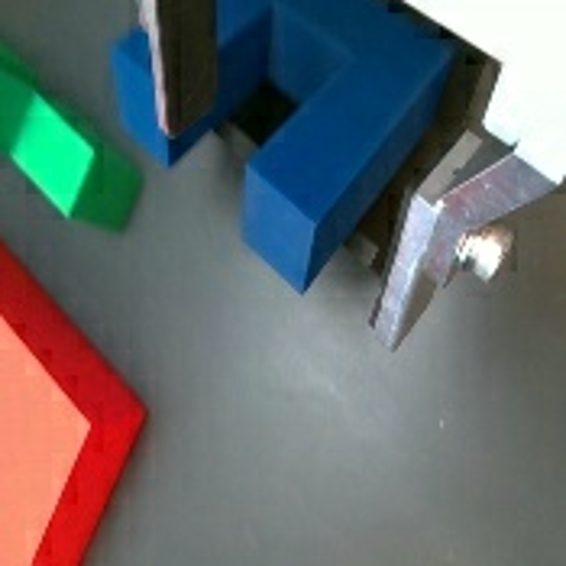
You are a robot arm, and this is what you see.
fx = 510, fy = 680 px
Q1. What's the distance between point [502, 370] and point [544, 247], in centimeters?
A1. Approximately 4.5 cm

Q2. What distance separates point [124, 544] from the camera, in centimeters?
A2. Approximately 28.7 cm

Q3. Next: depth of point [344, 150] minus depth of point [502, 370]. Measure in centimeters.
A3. Approximately -5.1 cm

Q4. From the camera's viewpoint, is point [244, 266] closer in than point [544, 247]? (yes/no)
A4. No

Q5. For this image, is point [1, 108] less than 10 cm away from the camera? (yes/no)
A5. No

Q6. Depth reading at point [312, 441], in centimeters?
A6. Approximately 25.7 cm

